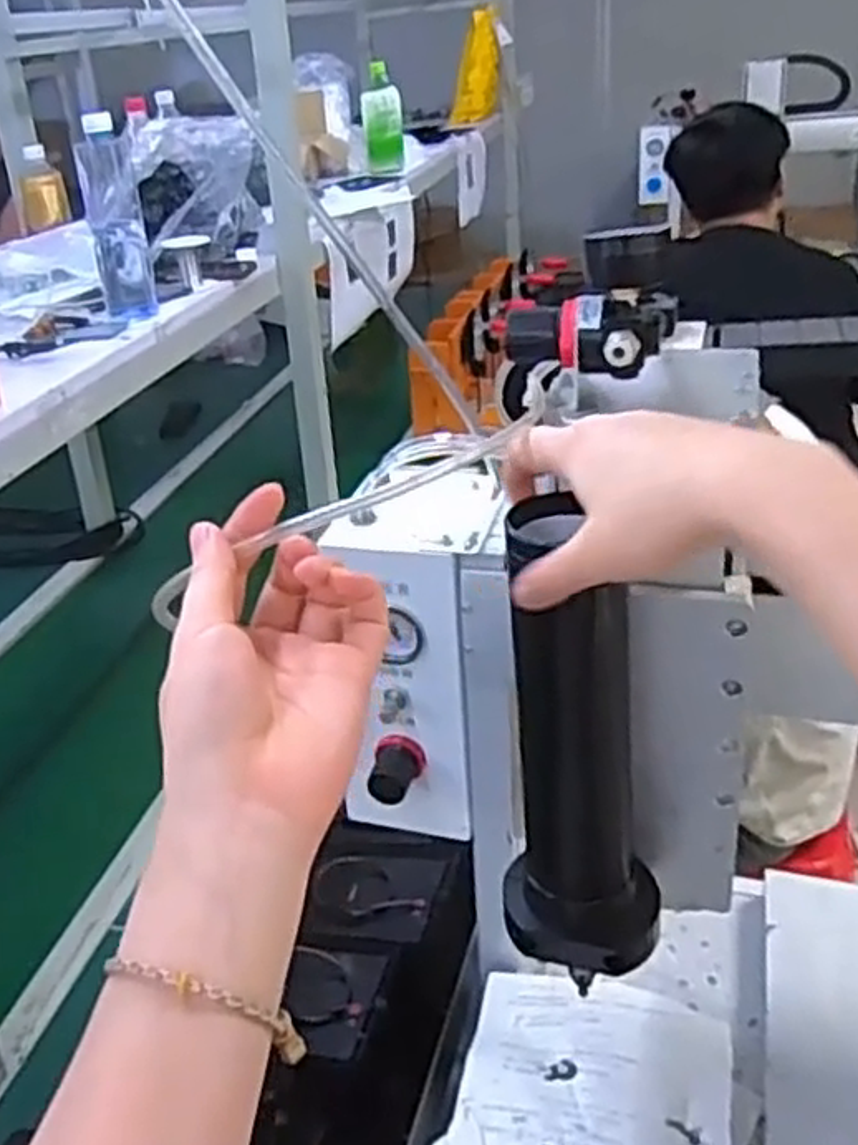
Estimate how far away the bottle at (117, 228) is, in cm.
121.5
